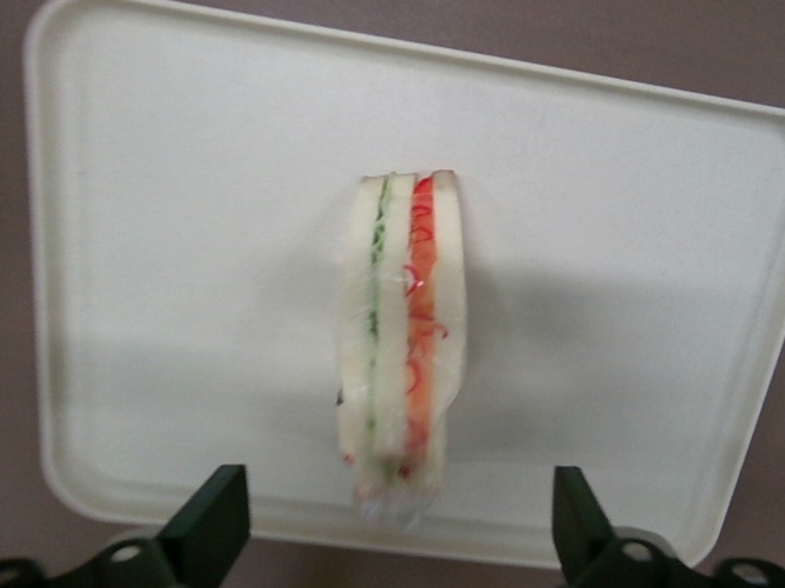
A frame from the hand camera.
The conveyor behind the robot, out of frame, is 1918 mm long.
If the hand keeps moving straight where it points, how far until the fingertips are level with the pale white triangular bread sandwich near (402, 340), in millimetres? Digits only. 41
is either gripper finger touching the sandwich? No, neither finger is touching it.
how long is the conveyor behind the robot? 1918 mm
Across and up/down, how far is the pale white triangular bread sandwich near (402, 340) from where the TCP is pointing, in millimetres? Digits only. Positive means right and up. [-4, 33]
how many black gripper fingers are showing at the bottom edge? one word Two
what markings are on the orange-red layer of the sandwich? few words thin red curls and squiggles
